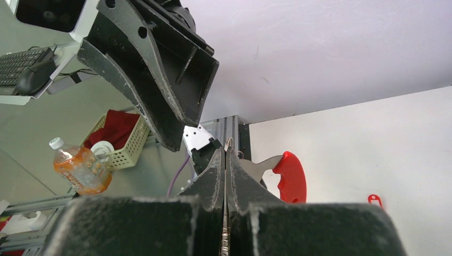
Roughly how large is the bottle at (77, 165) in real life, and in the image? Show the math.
Physical size ≈ 20.0 cm
Opposite edges: (51, 140), (104, 190)
Size in the image = sqrt((104 - 51)^2 + (190 - 140)^2) = 73 px
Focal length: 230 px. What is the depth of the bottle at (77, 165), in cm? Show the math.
Depth = focal length * physical size / size in the image = 230 * 20.0 / 73 = 63.0 cm
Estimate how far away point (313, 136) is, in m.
0.659
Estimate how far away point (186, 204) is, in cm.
3.4
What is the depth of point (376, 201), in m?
0.459
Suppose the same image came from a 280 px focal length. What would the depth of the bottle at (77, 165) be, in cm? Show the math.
Depth = focal length * physical size / size in the image = 280 * 20.0 / 73 = 76.7 cm
